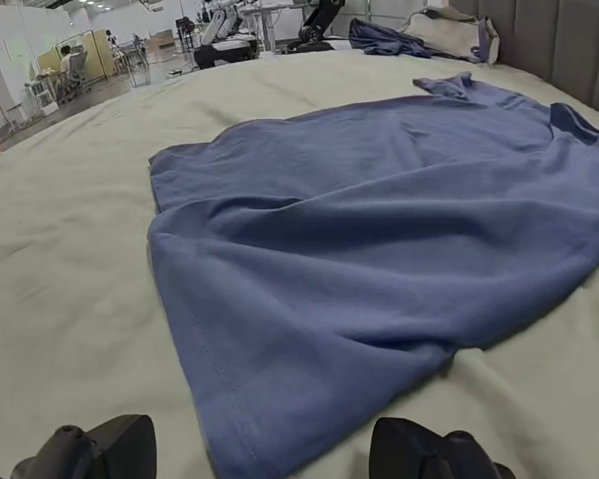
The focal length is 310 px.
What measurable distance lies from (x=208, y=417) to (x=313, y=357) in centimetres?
5.2

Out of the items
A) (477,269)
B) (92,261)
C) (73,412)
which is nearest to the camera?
(73,412)

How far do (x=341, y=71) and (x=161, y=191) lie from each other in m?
0.536

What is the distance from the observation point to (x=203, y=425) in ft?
0.357

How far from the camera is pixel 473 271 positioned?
0.159 metres

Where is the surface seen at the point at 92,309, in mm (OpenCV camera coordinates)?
(-130, 41, 163)

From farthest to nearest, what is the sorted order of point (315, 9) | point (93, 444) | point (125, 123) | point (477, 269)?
point (315, 9), point (125, 123), point (477, 269), point (93, 444)

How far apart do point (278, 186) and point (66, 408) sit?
21.3 cm

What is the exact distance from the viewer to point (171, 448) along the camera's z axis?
10.2 centimetres

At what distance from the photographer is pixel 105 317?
0.517 ft

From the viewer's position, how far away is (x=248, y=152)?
1.003 feet

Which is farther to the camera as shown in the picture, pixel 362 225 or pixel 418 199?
pixel 418 199

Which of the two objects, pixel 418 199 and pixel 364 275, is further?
pixel 418 199

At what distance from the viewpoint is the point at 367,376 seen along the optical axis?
120 mm

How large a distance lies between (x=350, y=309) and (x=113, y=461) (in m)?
0.118

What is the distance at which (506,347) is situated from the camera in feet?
0.432

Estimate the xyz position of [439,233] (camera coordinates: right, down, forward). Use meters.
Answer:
(0.084, -0.005, 0.177)

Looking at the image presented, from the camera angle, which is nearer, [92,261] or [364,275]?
[364,275]

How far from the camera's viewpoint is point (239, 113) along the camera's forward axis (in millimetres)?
428

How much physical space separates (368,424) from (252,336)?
6.5cm

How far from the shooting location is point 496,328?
0.135 metres

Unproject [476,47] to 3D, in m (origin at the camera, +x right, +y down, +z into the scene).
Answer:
(0.584, -0.640, 0.805)

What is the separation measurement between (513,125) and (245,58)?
3961 mm
